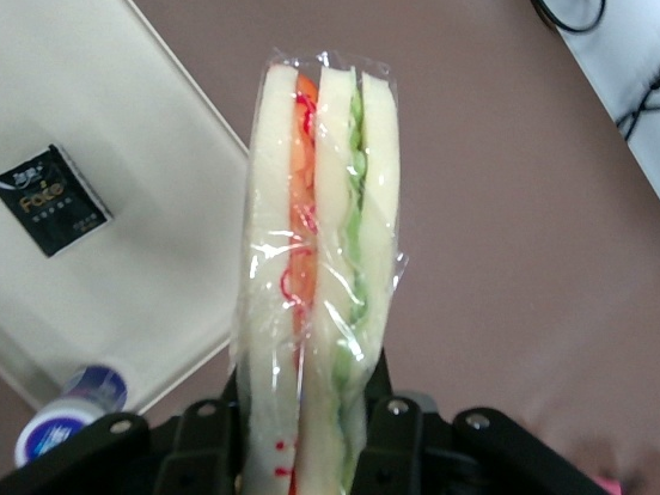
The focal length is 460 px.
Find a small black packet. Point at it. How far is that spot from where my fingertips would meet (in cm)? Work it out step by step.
Where the fingertips would meet: at (317, 367), depth ≈ 15.5 cm
Small black packet: at (44, 190), depth ≈ 34.7 cm
Forward = object depth - fingertip depth = 34.7 - 15.5 = 19.2 cm
Right of the fingertips ≈ -21.9 cm
Down from the fingertips ≈ -6.7 cm
Distance = √(forward² + right² + down²) = √(19.2² + (-21.9)² + (-6.7)²) = 29.9 cm
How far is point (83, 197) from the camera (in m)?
0.36
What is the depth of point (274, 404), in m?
0.12
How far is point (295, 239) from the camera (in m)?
0.13
